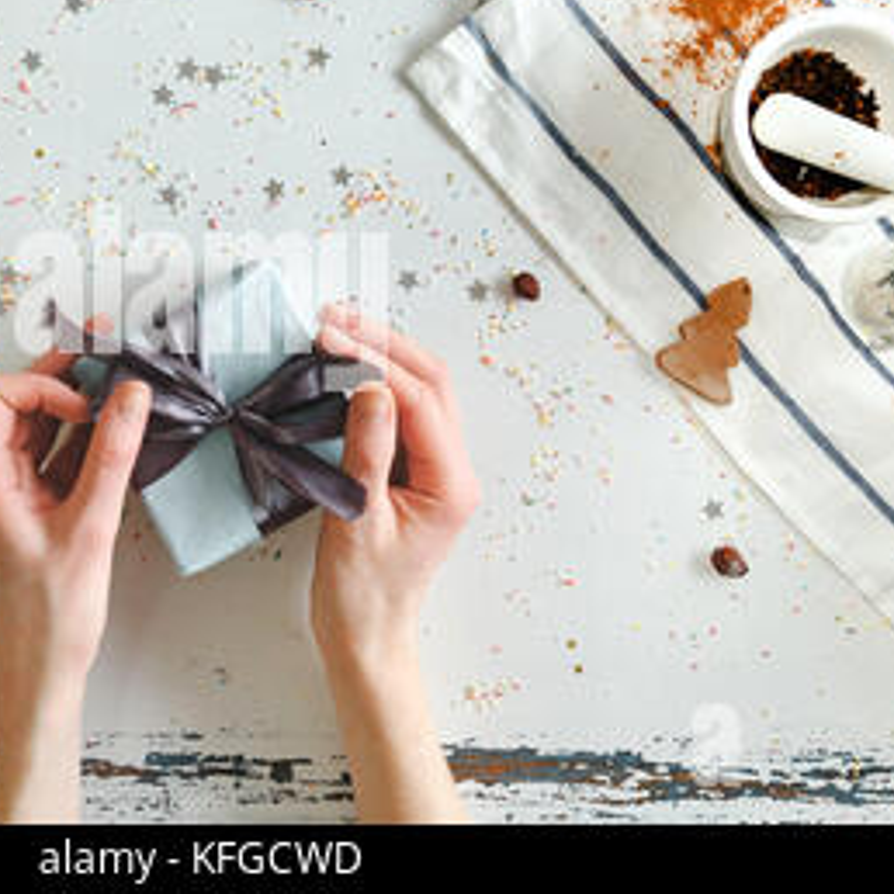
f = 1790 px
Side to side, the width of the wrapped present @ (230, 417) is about 11.9 cm.
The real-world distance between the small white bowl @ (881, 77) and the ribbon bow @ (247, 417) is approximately 36.7 cm.
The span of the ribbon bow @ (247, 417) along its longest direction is 16.0 cm.
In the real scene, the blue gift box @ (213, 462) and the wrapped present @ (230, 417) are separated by 2.7 cm, point to point.
